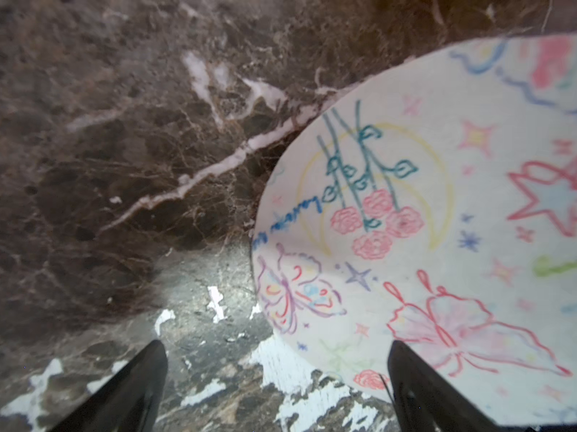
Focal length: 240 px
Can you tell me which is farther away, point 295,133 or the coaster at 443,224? point 295,133
